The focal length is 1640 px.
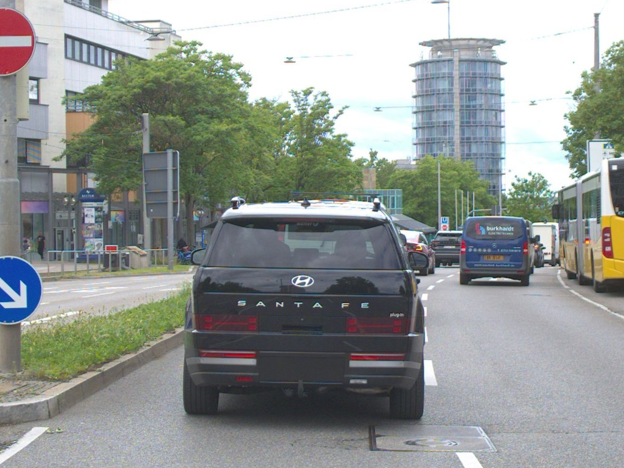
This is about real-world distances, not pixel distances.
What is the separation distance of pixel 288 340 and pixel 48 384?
3.19 metres

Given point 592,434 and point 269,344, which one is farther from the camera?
point 592,434

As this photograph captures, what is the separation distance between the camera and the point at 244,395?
11.7 metres

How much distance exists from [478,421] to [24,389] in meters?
3.75

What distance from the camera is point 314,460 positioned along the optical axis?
10836 millimetres

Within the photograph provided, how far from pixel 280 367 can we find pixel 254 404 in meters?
0.88

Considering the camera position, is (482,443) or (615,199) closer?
(482,443)

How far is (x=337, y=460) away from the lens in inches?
426

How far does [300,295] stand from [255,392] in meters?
0.76

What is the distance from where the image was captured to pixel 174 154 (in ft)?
246

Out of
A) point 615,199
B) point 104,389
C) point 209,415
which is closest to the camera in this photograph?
point 209,415

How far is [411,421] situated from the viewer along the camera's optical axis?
12.4m

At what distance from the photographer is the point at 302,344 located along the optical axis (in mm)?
11460

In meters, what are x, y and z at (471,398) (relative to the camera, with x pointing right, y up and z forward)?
(1.44, -1.49, 14.87)

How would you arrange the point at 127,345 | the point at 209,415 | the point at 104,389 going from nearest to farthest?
the point at 209,415
the point at 104,389
the point at 127,345

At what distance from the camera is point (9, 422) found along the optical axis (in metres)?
12.2

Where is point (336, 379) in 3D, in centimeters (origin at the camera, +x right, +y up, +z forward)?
(17, -103, 1169)

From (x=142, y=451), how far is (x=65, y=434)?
882mm

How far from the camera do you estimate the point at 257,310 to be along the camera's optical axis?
11.6m

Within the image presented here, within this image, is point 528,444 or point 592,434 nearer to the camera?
point 528,444

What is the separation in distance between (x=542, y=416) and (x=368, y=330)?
2.63 meters

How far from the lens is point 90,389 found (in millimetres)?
13841

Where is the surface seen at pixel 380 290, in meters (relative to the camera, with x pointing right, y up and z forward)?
(0.49, -0.40, 11.67)
